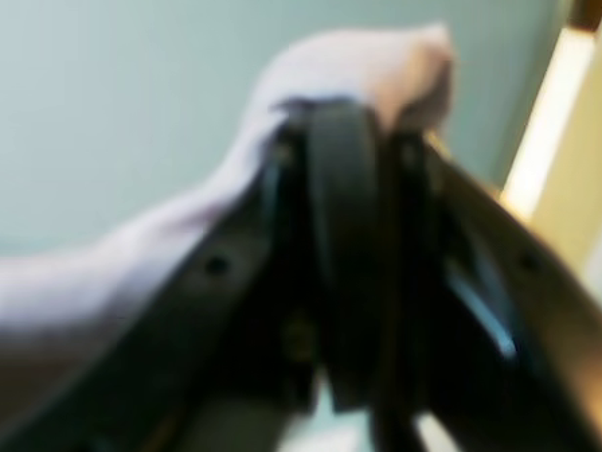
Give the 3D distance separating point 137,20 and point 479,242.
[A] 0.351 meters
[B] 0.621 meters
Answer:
A
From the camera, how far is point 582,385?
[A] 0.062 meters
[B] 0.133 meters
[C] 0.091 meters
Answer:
A
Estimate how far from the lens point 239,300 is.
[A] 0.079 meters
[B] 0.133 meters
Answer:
A
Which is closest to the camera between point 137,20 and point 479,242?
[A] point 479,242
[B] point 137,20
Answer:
A
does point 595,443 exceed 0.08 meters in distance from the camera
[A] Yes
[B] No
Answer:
B
